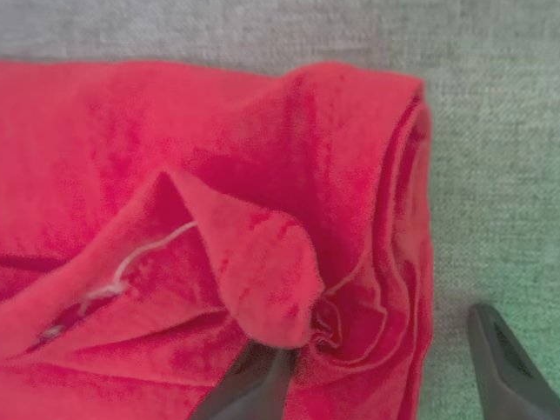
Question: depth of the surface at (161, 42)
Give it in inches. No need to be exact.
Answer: 4

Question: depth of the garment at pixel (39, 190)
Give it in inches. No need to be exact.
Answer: 4

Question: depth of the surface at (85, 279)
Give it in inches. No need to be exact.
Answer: 4

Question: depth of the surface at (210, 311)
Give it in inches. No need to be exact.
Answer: 4

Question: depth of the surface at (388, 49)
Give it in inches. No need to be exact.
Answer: 3

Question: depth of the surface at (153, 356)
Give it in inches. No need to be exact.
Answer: 4

